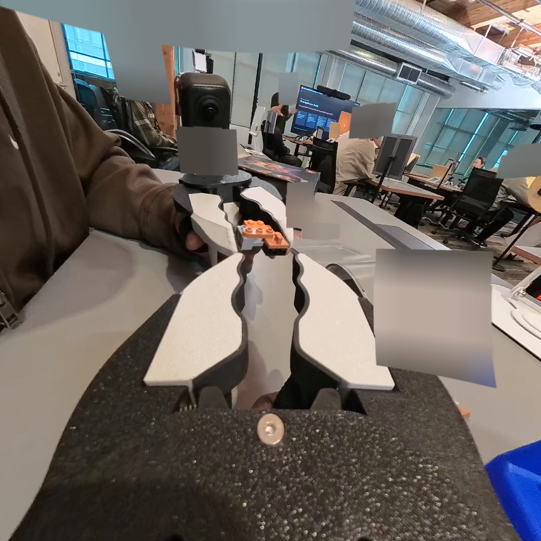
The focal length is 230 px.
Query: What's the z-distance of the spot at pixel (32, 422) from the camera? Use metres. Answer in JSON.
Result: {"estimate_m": 0.14}
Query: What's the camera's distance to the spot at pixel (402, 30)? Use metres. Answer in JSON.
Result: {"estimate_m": 4.01}
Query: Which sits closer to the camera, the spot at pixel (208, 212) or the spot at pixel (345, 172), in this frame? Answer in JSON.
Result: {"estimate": "spot at pixel (208, 212)"}
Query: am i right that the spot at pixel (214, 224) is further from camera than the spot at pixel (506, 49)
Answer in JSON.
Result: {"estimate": false}
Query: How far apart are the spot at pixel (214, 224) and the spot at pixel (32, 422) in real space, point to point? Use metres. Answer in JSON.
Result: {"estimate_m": 0.17}
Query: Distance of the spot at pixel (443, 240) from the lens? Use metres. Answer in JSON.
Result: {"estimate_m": 3.64}
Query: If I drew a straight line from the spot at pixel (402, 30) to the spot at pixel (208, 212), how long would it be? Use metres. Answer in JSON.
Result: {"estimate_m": 6.16}
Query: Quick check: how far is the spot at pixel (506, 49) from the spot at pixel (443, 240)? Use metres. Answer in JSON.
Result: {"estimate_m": 3.96}
